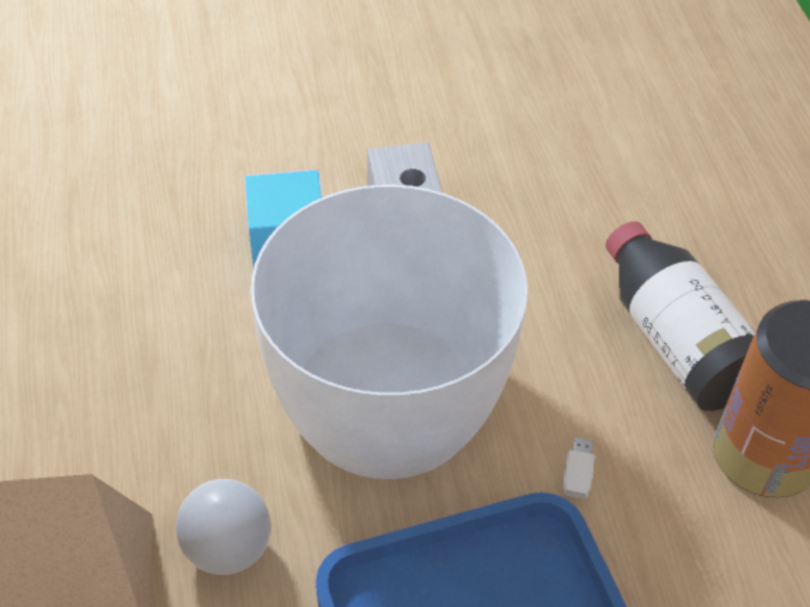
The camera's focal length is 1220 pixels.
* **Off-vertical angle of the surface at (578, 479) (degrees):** 87
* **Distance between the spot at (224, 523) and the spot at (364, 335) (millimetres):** 199
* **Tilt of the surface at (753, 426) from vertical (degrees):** 0
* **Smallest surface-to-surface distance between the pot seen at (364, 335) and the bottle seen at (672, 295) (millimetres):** 100
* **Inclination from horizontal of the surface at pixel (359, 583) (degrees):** 0
